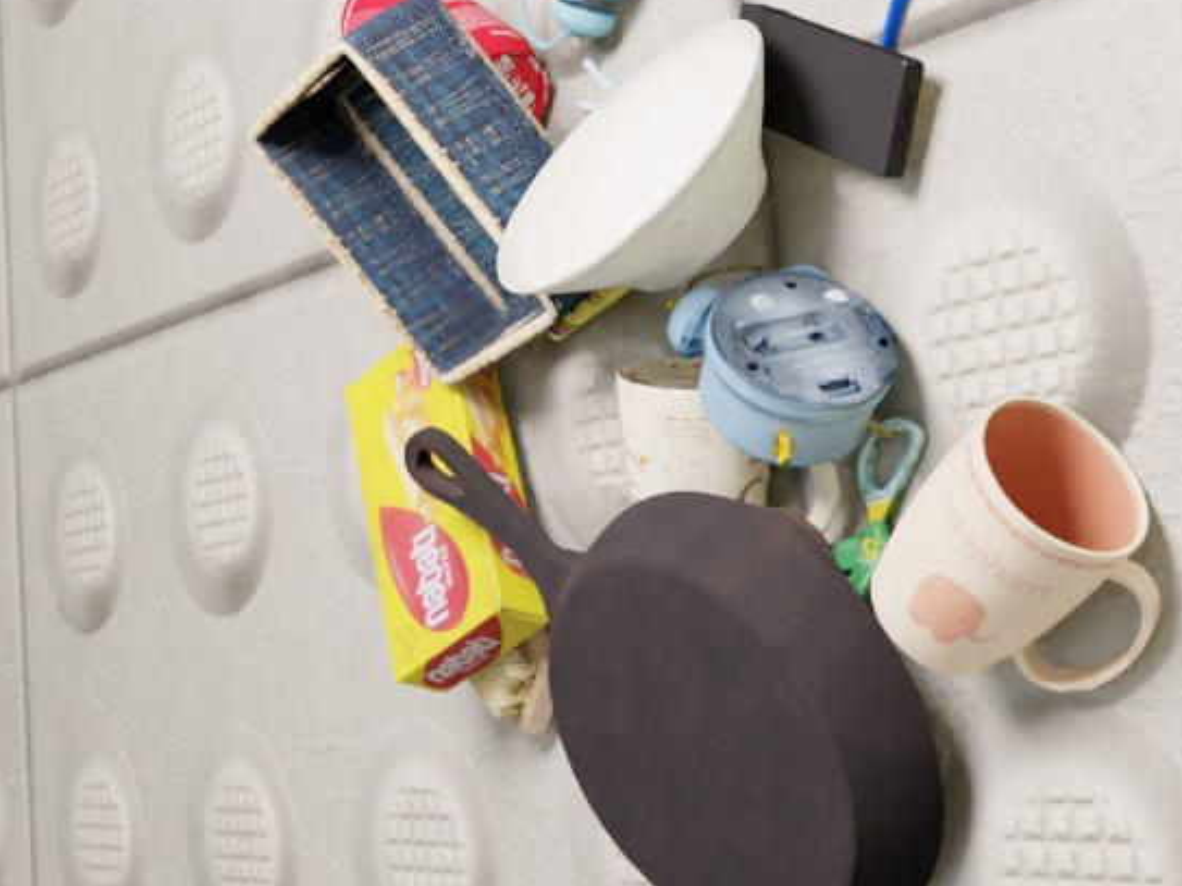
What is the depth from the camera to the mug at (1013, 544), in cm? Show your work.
Edges: (1032, 397), (1034, 684)
Physical span parallel to the image plane ≈ 12.0 cm
Span in the image = √((1034 - 1032)² + (684 - 397)²) = 287 px
Focal length ≈ 2000 px
Distance = focal length × physical span / span in the image = 2000 × 12.0 / 287 = 83.6 cm
